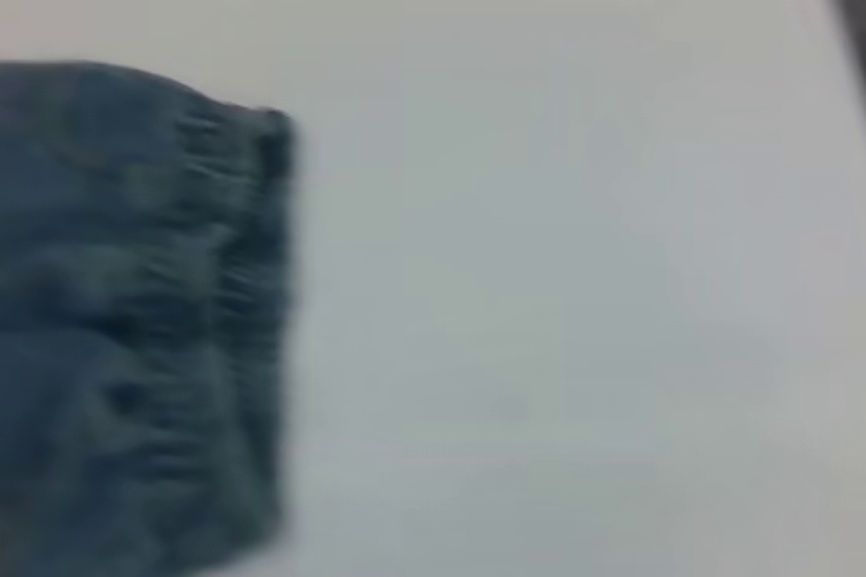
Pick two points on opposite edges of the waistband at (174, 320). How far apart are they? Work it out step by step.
Physical size ≈ 7.7 cm
Endpoints: (116, 317), (282, 326)
Size in pixels = √((282 − 116)² + (326 − 317)²) = 166 px
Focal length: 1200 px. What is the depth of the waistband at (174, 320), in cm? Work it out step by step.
Distance = focal length × physical size / size in pixels = 1200 × 7.7 / 166 = 55.7 cm
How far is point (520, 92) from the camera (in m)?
0.595
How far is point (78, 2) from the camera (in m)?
0.671
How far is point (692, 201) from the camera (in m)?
0.549
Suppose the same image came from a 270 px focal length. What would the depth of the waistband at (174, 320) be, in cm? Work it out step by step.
Distance = focal length × physical size / size in pixels = 270 × 7.7 / 166 = 12.5 cm
